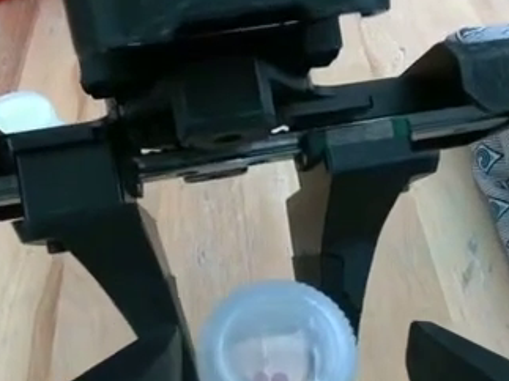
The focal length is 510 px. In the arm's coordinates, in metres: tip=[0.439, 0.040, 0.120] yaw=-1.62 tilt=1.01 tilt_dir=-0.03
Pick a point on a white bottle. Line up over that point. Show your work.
White bottle: at (278, 340)
Spot straight below the gripper: (292, 343)
Error right in the picture ≈ -0.003 m
Error up in the picture ≈ -0.003 m
Picture right, in the arm's axes = (cos(yaw), sin(yaw)) = (cos(-1.62), sin(-1.62)) = (-0.049, -0.999)
Picture up, in the arm's axes = (-sin(yaw), cos(yaw)) = (0.999, -0.049)
Move = error right × picture right + error up × picture up = -0.003 × (-0.049, -0.999) + (-0.003) × (0.999, -0.049) = (-0.003, 0.003) m
Target = tip + move = (0.439, 0.040) + (-0.003, 0.003) = (0.436, 0.043) m
Length of the move = √((-0.003)² + 0.003²) = 0.004 m
Lined up already (within 0.02 m)? 0.004 < 0.02, so yes
